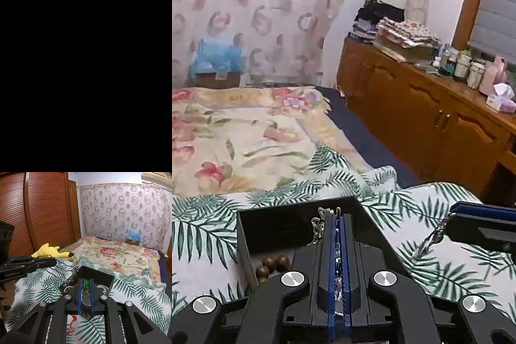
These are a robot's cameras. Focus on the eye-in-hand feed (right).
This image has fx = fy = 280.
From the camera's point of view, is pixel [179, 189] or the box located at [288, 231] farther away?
The more distant is pixel [179, 189].
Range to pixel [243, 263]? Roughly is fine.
Somewhere near 25cm.
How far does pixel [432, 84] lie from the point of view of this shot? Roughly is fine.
Approximately 146cm.
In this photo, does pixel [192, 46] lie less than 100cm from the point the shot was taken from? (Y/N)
N
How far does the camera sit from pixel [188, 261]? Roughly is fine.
Somewhere near 24cm.
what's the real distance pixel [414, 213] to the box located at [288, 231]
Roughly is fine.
Just about 19cm.
